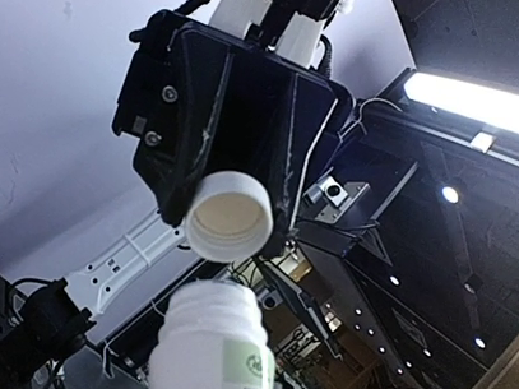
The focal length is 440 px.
Measured from the camera, the white bottle is 8.1 cm away.
Measured across, the small white cylinder at pixel (x=230, y=220) comes to 2.4 cm.
The depth of the small white cylinder at pixel (x=230, y=220) is 12.5 cm.
